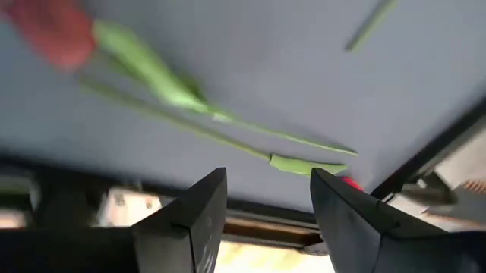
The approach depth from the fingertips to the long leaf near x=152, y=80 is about 11.3 cm.
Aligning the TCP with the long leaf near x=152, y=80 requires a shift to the left.
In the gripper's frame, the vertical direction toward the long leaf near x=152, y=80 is up.
